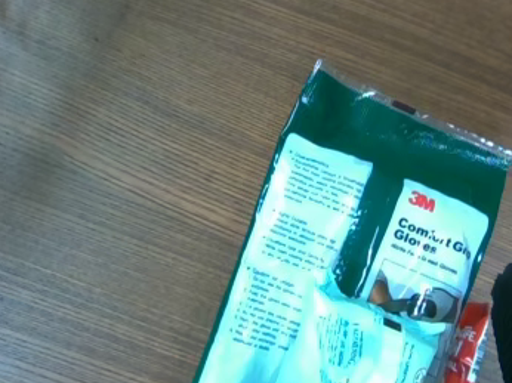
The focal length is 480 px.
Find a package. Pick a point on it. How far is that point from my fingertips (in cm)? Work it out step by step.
Where the fingertips would meet: pixel (239, 295), depth ≈ 9.5 cm
Package: pixel (379, 204), depth ≈ 26.9 cm
Forward = object depth - fingertip depth = 26.9 - 9.5 = 17.4 cm
Right of the fingertips ≈ 7.6 cm
Down from the fingertips ≈ 1.1 cm
Straight-line distance = √(forward² + right² + down²) = √(17.4² + 7.6² + 1.1²) = 19.0 cm
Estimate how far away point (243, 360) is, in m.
0.244
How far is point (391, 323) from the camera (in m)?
0.234
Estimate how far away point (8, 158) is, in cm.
27.1
